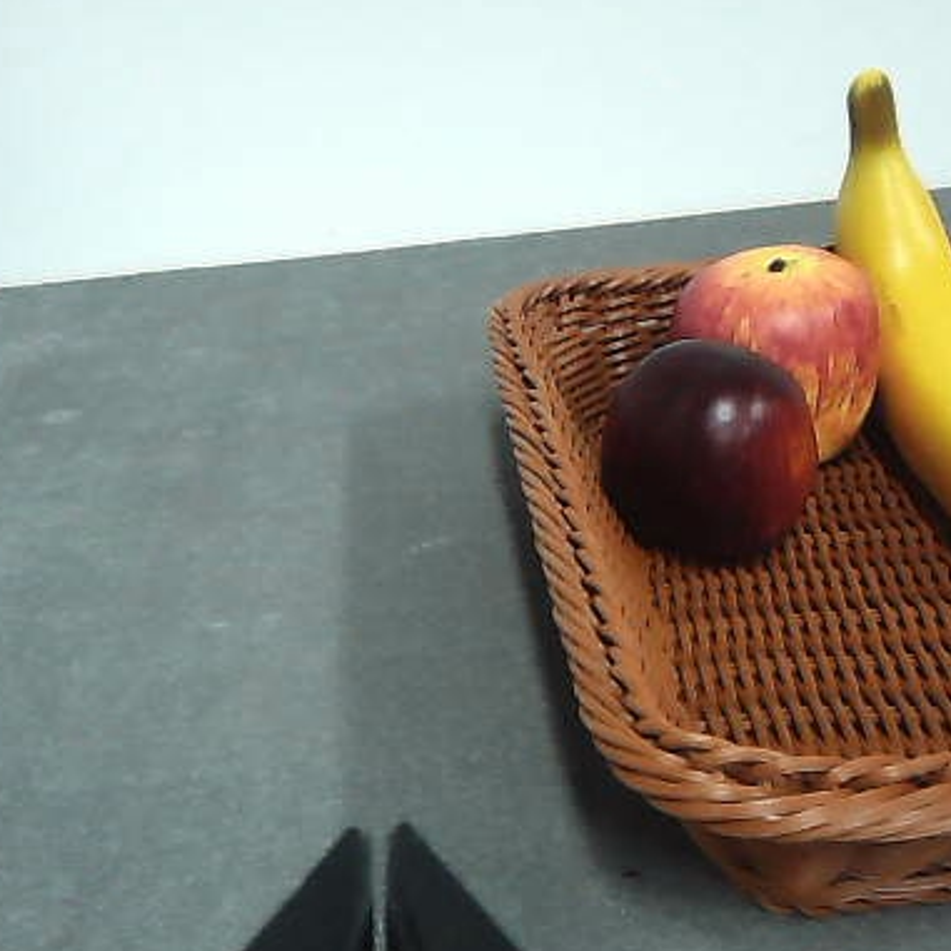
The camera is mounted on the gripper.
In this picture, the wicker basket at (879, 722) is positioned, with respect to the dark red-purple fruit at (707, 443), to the right.
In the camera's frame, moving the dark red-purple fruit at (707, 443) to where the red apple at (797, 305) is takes 4cm to the right, 5cm up and 3cm forward.
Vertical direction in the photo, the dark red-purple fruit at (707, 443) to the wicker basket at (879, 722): down.
